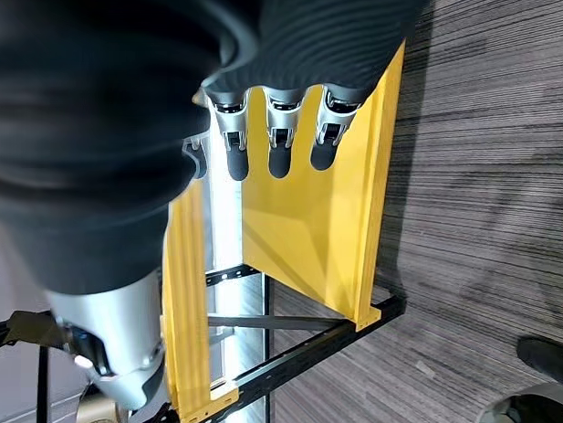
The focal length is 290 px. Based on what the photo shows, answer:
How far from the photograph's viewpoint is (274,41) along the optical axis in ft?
0.217

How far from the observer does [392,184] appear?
24.05 inches

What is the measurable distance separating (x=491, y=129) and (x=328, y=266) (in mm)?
347

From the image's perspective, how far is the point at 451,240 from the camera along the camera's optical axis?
54.5 cm

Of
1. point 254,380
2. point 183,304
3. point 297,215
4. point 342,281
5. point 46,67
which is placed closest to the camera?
point 46,67

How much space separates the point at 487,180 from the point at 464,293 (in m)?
0.208

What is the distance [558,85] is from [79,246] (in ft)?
1.932

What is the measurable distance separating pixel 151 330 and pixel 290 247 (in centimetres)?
58.0

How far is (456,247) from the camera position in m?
0.541

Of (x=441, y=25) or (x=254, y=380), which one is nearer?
(x=254, y=380)

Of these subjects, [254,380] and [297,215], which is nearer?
[254,380]

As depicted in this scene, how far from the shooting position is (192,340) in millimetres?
291

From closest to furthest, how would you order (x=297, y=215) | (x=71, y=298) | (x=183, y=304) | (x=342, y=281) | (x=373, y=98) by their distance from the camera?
(x=71, y=298), (x=183, y=304), (x=373, y=98), (x=342, y=281), (x=297, y=215)

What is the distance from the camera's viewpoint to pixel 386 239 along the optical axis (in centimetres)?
63.8

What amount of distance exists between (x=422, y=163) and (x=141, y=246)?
1.928 ft

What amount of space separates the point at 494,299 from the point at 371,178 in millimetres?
312

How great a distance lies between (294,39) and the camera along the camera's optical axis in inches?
2.63

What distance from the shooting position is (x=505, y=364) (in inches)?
19.97

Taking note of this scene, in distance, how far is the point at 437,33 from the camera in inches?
20.40

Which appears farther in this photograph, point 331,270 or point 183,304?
point 331,270

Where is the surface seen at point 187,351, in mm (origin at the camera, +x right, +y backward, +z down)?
(-97, -289, 145)

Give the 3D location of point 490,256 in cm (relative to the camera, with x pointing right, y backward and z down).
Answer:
(35.9, -50.8, 7.8)

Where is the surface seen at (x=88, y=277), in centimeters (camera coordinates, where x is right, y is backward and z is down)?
(-4.2, -6.0, 1.4)
